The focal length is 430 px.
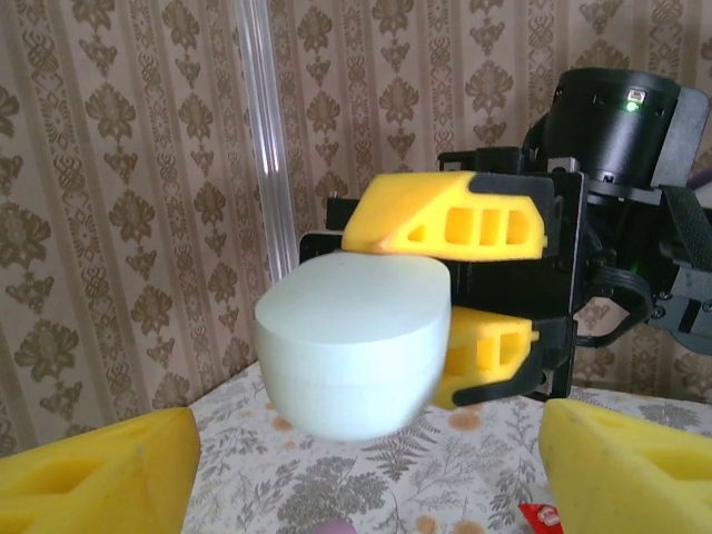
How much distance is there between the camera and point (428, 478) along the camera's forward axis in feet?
1.523

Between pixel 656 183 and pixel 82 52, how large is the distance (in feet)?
2.032

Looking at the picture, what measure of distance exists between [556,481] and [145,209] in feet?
2.085

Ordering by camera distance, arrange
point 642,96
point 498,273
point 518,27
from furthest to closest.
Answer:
point 518,27
point 642,96
point 498,273

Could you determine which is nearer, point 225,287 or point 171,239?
point 171,239

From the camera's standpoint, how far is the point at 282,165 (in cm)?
81.2

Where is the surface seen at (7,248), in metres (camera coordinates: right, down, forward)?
(-0.380, -0.021, 0.462)

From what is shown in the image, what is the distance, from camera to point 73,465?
6.7cm

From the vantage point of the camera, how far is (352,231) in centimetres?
12.0

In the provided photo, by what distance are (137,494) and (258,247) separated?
771 mm

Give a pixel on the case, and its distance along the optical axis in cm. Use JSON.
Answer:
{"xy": [350, 345], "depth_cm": 7.7}

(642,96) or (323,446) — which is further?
(323,446)

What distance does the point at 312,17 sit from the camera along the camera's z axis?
73.0 centimetres

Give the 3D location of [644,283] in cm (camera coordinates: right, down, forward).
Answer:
(13.6, 0.7, 20.5)

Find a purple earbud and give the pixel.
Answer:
(334,525)

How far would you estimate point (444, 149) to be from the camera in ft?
2.228

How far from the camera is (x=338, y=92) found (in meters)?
0.737

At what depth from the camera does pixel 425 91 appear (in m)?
0.673
